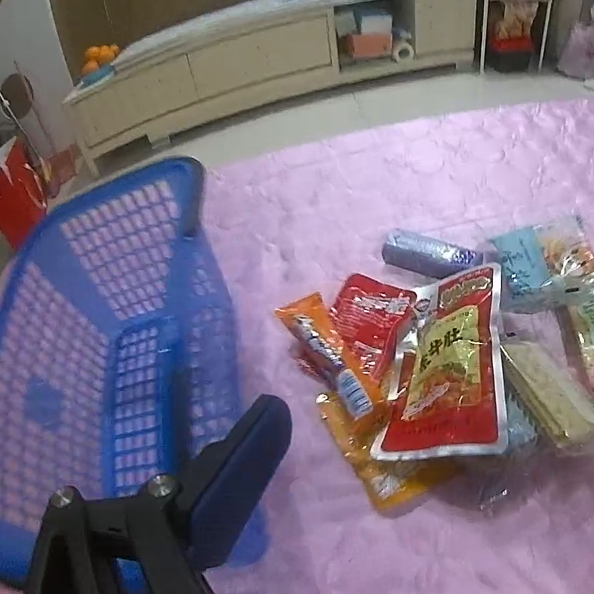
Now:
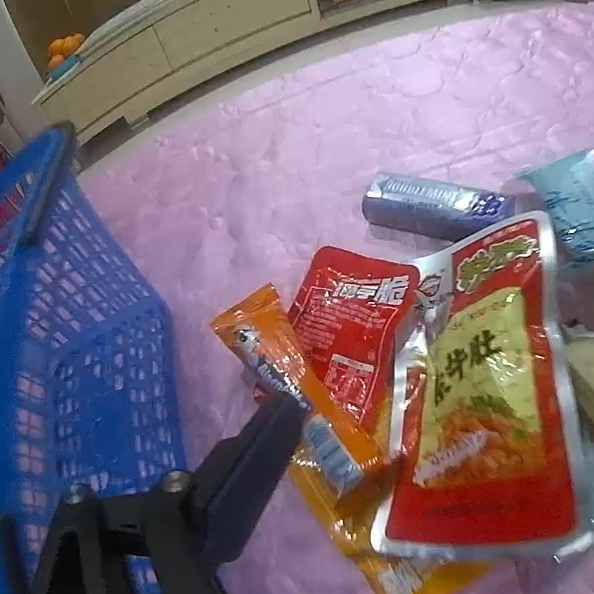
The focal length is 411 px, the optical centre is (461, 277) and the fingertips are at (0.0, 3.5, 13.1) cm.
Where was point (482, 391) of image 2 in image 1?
[449, 361]
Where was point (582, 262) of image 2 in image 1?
[518, 296]
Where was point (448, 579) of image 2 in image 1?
[417, 482]
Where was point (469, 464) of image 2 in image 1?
[437, 401]
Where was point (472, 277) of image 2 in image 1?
[449, 300]
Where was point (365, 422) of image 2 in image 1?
[374, 381]
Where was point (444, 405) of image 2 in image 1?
[426, 371]
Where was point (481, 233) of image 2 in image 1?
[457, 274]
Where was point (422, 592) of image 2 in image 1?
[399, 491]
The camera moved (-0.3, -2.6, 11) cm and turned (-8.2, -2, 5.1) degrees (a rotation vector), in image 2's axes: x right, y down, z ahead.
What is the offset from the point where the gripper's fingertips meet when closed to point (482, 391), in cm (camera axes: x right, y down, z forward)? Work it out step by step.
Match in image 1: (449, 361)
Lens distortion: small
With the camera's turn undone = (449, 361) rotated by (8.2, 2, -5.1) degrees = (468, 301)
Parallax in y = 301 - 391 = -90 px
Pixels from centre = 301 - 277 = 24 px
Depth = (focal length · move down - pixels from centre · move ahead) / parallax = (411 · (-2.6) - 24 · 11) / (-90) = (-1068.6 - 264) / (-90) = -1332.6 / (-90) = 14.8 cm
Right of the camera = (x - centre x) · depth / focal length = (482 - 461) · 14.8 / 411 = 0.8 cm
Down from the camera = (y - centre y) · depth / focal length = (391 - 277) · 14.8 / 411 = 4.1 cm
From the fingertips = (right, down, depth) - fingertips = (0.8, 4.1, 14.8) - (0.0, 3.5, 13.1) = (0.8, 0.6, 1.7) cm
If I closed now, would that point be between the fingertips? maybe
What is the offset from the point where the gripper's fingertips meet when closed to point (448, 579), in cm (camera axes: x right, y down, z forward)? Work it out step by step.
Match in image 1: (417, 482)
Lens distortion: too large to triangulate
Depth by eye ≈ 12.6 cm
Right of the camera ≈ -0.5 cm
Down from the camera ≈ 11.6 cm
From the fingertips = (right, down, depth) - fingertips = (-0.5, 11.6, 12.6) - (0.0, 3.5, 13.1) = (-0.5, 8.1, -0.5) cm
If I closed now, would that point be between the fingertips? no
